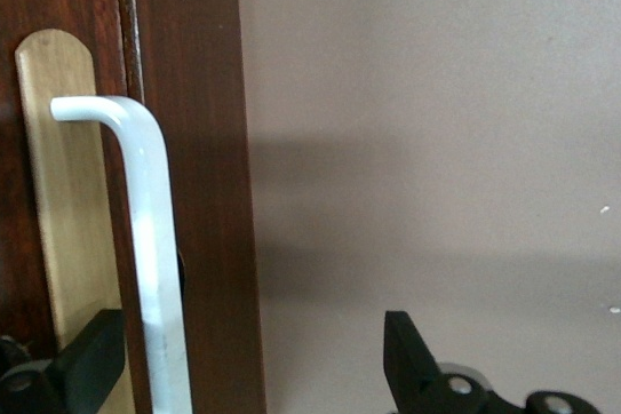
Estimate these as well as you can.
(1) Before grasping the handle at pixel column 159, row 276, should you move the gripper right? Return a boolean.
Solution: False
